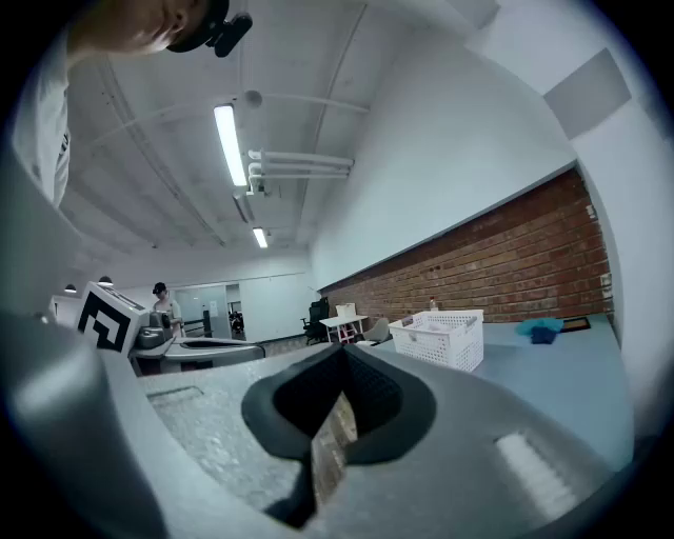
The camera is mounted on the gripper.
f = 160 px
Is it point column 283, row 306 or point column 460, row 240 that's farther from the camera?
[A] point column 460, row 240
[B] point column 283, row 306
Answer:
B
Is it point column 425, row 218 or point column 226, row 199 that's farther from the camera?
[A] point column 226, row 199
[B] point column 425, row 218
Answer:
A
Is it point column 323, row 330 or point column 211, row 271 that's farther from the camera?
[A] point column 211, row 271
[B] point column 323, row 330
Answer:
A
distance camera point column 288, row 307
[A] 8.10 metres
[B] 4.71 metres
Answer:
B
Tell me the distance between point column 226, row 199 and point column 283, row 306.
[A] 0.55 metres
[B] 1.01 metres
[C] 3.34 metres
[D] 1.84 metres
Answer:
C
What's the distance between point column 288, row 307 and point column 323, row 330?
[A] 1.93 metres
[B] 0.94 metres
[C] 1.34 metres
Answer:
A
